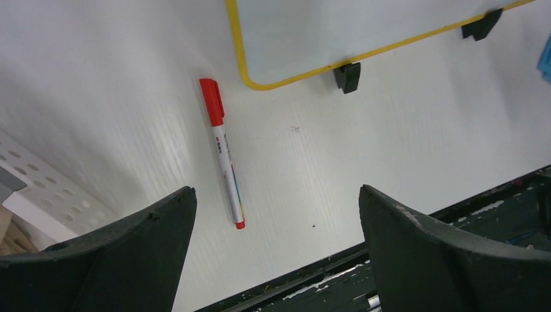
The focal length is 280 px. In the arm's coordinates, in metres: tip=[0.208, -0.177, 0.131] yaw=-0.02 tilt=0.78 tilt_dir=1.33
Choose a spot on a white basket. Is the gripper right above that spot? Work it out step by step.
White basket: at (52, 204)
Where the gripper would land: (251, 161)
Offset right in the picture ~ -0.137 m
Offset up in the picture ~ -0.015 m
Picture right, in the arm's axes = (cos(yaw), sin(yaw)) = (cos(-0.02), sin(-0.02)) = (1.000, -0.020)
Picture up, in the arm's axes = (-sin(yaw), cos(yaw)) = (0.020, 1.000)
Move = offset right * picture right + offset up * picture up = -0.137 * (1.000, -0.020) + (-0.015) * (0.020, 1.000) = (-0.137, -0.012) m
Goal = tip + move = (0.208, -0.177) + (-0.137, -0.012) = (0.071, -0.189) m
Length of the move = sqrt((-0.137)**2 + (-0.012)**2) = 0.138 m
Lined up (within 0.02 m)? 0.138 >= 0.02, so no
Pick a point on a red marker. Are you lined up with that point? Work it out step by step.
Red marker: at (209, 86)
Where the gripper would land: (251, 161)
Offset right in the picture ~ -0.035 m
Offset up in the picture ~ 0.067 m
Picture right, in the arm's axes = (cos(yaw), sin(yaw)) = (cos(-0.02), sin(-0.02)) = (1.000, -0.020)
Picture up, in the arm's axes = (-sin(yaw), cos(yaw)) = (0.020, 1.000)
Move = offset right * picture right + offset up * picture up = -0.035 * (1.000, -0.020) + 0.067 * (0.020, 1.000) = (-0.034, 0.068) m
Goal = tip + move = (0.208, -0.177) + (-0.034, 0.068) = (0.174, -0.109) m
Length of the move = sqrt((-0.034)**2 + 0.068**2) = 0.076 m
Lined up (within 0.02 m)? 0.076 >= 0.02, so no
